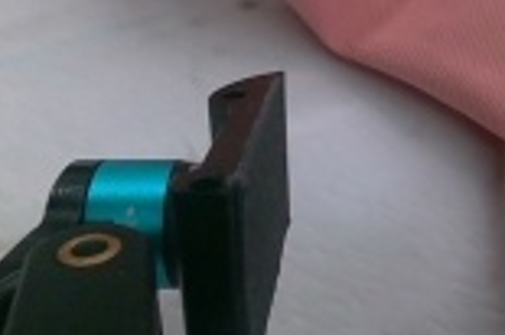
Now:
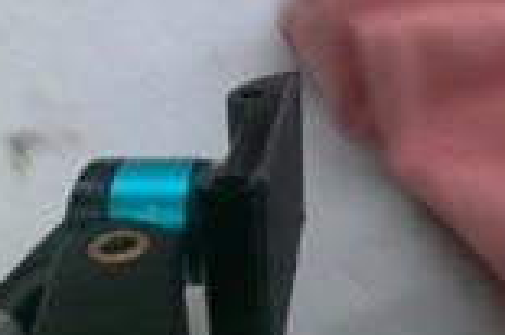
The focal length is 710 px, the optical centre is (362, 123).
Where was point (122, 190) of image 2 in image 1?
on the gripper
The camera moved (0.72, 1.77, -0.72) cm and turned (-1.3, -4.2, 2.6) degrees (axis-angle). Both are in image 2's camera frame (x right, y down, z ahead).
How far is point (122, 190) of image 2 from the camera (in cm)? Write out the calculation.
In image 1: it moves with the camera, so can't triangulate
Depth ~ 8.1 cm
